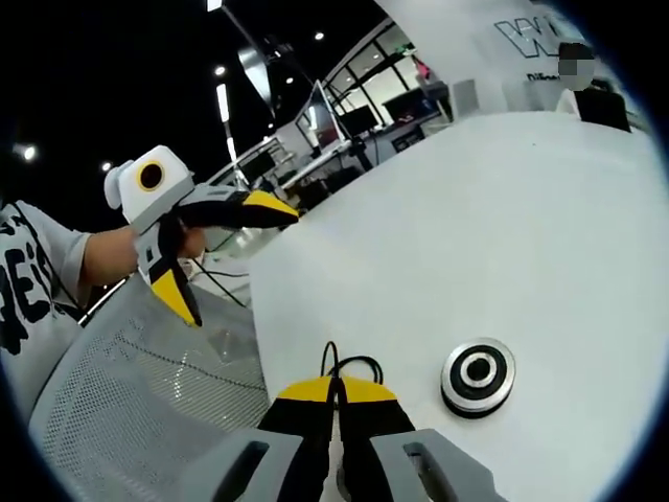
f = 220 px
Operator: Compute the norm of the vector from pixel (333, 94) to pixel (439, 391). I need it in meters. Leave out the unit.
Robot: 4.87
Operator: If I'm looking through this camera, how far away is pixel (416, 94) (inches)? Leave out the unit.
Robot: 85
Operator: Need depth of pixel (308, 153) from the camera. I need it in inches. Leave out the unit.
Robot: 175
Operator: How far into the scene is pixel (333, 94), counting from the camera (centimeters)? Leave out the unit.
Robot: 347
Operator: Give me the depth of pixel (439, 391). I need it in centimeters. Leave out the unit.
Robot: 11
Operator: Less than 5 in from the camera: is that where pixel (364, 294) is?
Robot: No.
